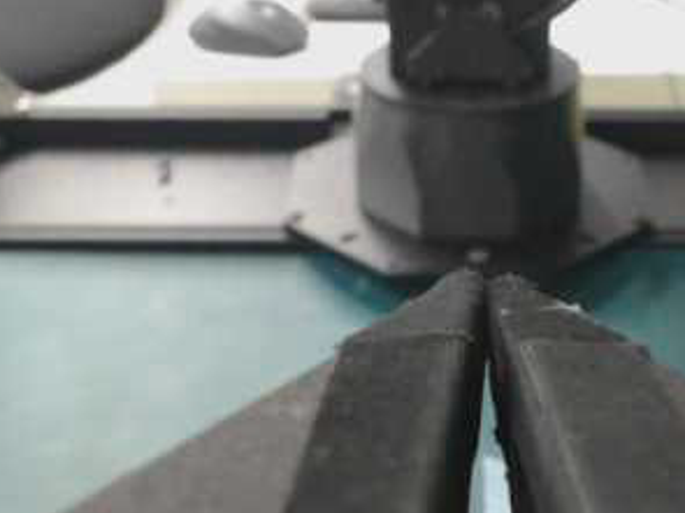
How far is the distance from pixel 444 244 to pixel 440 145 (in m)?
0.058

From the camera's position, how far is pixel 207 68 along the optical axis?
1062 millimetres

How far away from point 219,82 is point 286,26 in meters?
0.087

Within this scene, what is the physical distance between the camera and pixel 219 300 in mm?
781

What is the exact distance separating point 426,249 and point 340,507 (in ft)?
2.197

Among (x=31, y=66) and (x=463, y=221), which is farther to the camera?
(x=31, y=66)

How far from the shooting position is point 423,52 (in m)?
0.694

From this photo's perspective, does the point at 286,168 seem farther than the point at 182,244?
Yes

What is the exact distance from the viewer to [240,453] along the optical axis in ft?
0.334

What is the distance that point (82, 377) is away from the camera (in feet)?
2.357

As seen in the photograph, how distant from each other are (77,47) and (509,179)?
95.8 cm

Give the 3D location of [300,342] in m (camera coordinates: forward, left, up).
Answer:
(0.742, 0.020, -0.042)

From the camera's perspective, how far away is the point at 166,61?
1.076 m

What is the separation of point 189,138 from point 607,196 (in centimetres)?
26.7

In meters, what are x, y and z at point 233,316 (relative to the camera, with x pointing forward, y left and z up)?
(0.767, 0.055, -0.031)

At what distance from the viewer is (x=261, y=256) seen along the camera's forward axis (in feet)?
2.697

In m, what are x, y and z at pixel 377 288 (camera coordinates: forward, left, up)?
(0.786, -0.018, -0.017)

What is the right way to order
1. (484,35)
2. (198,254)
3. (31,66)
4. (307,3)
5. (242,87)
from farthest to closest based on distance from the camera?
(31,66)
(307,3)
(242,87)
(198,254)
(484,35)

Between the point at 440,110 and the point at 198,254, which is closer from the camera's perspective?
the point at 440,110

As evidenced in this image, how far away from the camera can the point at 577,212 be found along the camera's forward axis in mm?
786

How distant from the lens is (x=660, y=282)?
2.587 feet

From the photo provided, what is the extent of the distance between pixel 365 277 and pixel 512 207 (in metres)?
0.101

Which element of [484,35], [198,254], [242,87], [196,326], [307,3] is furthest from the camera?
[307,3]
